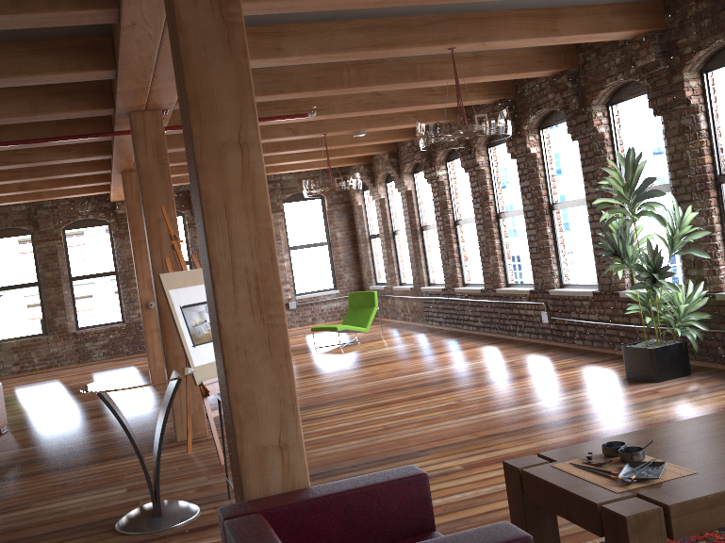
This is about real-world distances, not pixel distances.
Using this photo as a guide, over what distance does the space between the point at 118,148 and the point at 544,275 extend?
5398 mm

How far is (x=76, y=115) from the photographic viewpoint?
7.63 m

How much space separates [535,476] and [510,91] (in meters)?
7.72

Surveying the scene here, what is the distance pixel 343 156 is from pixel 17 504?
918 cm

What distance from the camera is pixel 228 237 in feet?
11.4

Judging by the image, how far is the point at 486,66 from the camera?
869cm

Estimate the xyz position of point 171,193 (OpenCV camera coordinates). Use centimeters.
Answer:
(-178, -72, 772)

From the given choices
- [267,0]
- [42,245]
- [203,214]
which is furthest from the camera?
[42,245]

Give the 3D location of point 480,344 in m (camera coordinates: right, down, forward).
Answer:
(1.60, 0.99, 11.42)

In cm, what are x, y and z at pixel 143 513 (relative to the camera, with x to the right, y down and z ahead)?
(-138, 152, 528)

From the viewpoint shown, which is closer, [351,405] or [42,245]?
[351,405]

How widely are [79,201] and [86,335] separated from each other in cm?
262

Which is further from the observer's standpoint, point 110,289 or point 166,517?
point 110,289

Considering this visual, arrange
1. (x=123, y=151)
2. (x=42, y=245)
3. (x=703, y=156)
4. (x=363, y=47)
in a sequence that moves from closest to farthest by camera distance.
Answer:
1. (x=363, y=47)
2. (x=703, y=156)
3. (x=123, y=151)
4. (x=42, y=245)

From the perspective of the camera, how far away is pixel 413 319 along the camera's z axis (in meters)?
15.2

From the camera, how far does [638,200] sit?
7357mm

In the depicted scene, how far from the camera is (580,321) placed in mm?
9778

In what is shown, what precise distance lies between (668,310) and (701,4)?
8.83ft

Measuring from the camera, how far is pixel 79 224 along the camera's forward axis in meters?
16.4

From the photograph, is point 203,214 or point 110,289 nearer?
point 203,214

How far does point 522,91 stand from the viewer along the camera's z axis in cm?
1023

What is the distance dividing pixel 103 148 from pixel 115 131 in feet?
6.96

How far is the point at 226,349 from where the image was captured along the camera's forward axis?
11.4 feet
